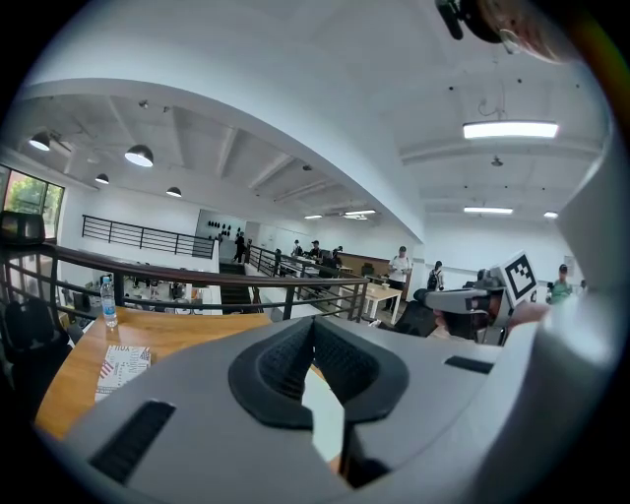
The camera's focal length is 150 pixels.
The range from the camera to the spot at pixel (321, 196) is five hundred sixty-three centimetres.
Along the camera's viewing axis, the spot at pixel (285, 113) is ninety-nine centimetres out.
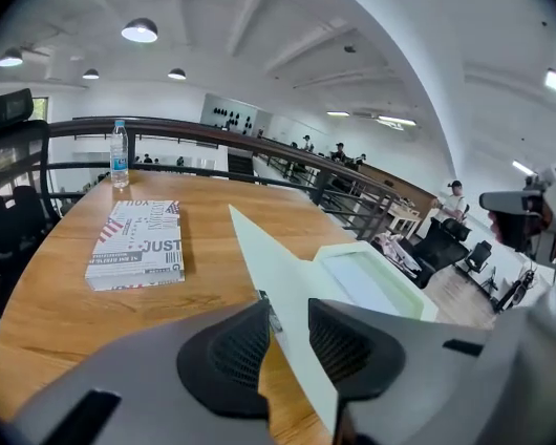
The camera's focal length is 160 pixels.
The range from the camera to the spot at pixel (418, 136) is three hundred seventy-six centimetres.
Along the camera's viewing axis, the spot at pixel (252, 283) is thirty-one centimetres out.
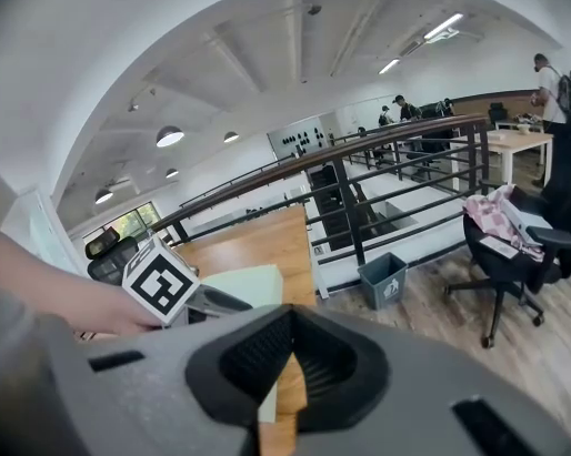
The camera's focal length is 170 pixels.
The range from the camera to the spot at pixel (237, 208) is seven hundred three centimetres.
Along the camera's viewing axis, the spot at pixel (368, 255) is one hundred twenty-five centimetres out.
